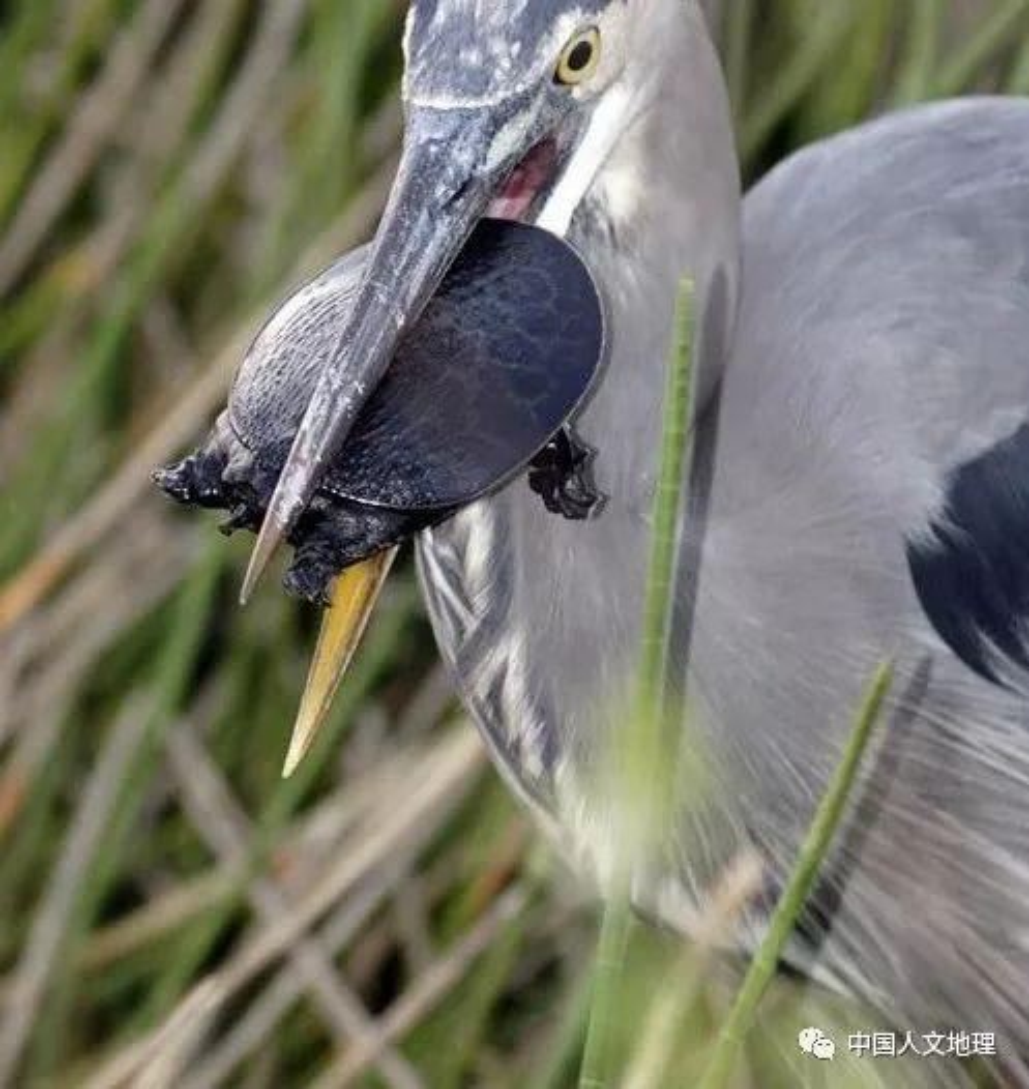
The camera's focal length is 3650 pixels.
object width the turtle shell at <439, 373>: 65 mm.
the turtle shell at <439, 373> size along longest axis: 92 mm.
